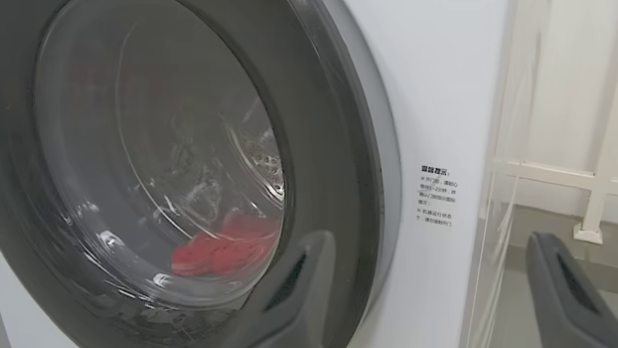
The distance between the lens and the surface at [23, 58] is 526 millimetres.
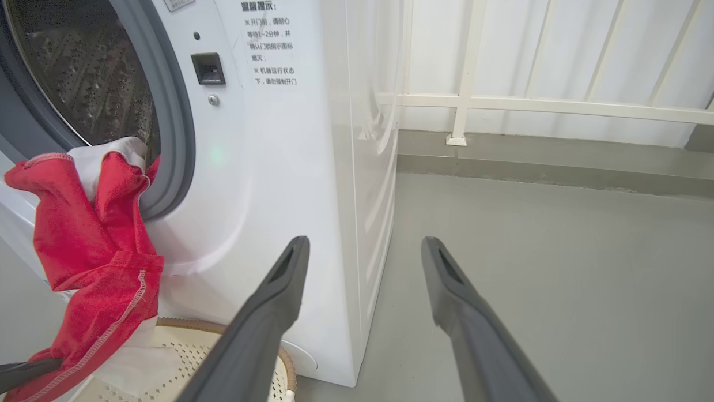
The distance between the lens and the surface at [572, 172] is 941 millimetres.
